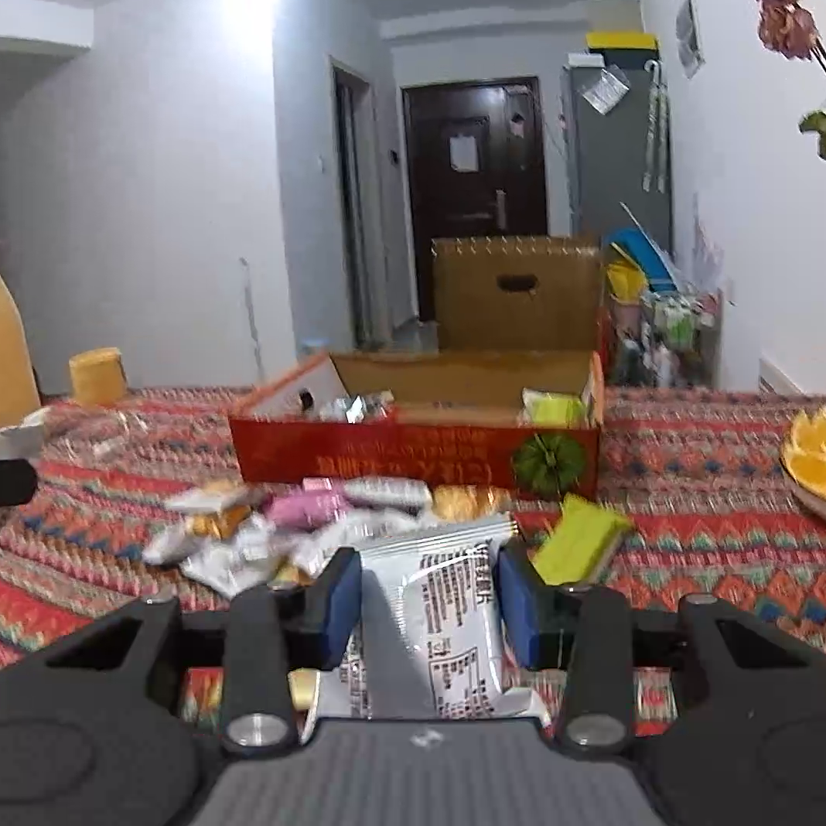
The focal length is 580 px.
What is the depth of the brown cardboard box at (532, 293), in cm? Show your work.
True size ≈ 38.0 cm
Edges: (435, 293), (602, 293)
Size in pixels = 602 - 435 = 167 px
Distance from the camera = focal length × true size / size in pixels = 580 × 38.0 / 167 = 132.0 cm
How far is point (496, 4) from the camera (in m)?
3.577
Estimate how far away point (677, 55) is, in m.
2.029
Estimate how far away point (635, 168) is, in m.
2.671
